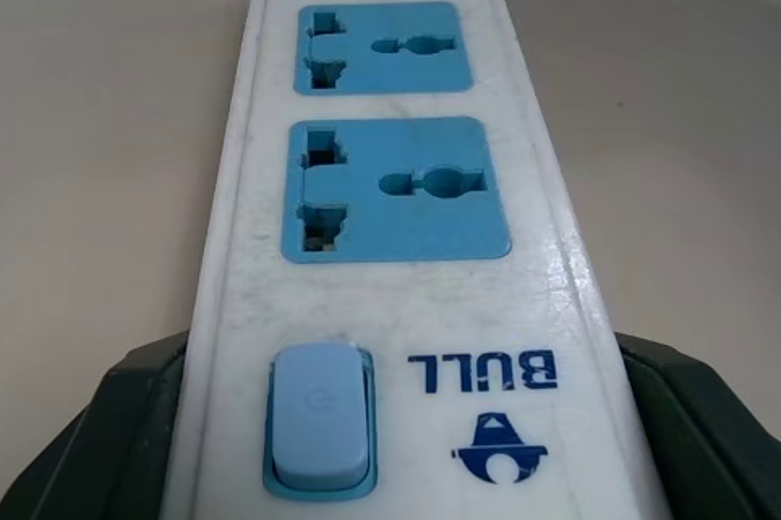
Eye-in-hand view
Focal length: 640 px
If you measured the pale blue switch with a tape, what would you get along its longest side, in centimetres? Format: JSON -> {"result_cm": 1.7}
What width must the gripper clear to close on the pale blue switch, in centimetres? Format: JSON -> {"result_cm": 1.1}
